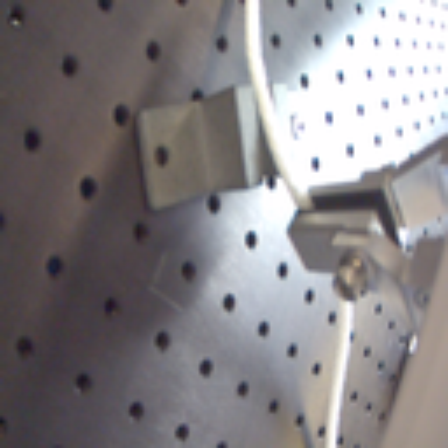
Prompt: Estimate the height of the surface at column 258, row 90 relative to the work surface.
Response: 1.2 inches

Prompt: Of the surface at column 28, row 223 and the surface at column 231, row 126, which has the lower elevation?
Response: the surface at column 28, row 223

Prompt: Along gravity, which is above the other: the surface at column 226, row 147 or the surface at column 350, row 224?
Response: the surface at column 350, row 224

